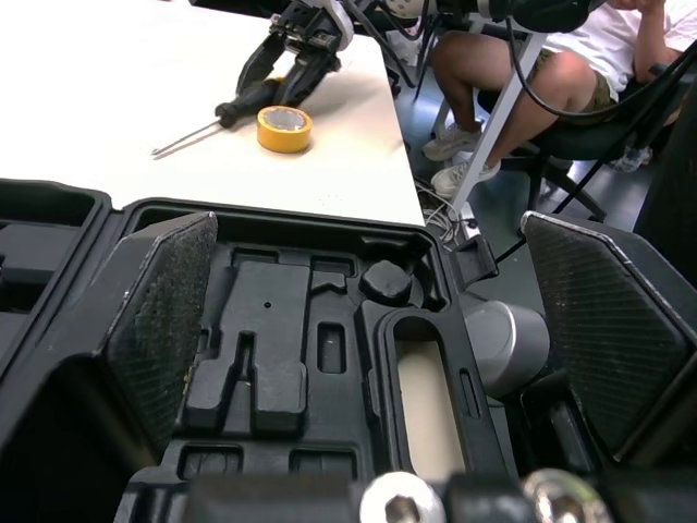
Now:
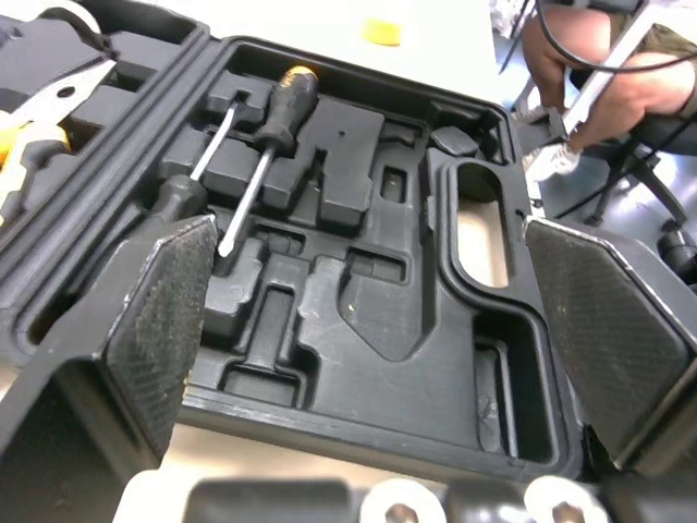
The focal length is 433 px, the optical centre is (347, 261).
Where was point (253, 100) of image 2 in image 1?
hidden
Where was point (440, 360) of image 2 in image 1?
out of view
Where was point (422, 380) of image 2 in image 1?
out of view
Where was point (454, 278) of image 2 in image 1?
hidden
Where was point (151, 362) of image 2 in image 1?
on the gripper
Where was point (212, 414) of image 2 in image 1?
out of view
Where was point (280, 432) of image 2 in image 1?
out of view
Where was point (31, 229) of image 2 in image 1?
out of view
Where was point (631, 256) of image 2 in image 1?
on the gripper
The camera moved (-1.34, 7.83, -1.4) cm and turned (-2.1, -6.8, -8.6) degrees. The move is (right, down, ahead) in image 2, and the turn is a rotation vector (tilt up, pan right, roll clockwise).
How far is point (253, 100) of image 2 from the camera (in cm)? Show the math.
Match in image 1: hidden, so can't triangulate
Estimated depth ≈ 23.7 cm
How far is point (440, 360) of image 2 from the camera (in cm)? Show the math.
Match in image 1: out of view, so can't triangulate
Estimated depth ≈ 15.9 cm
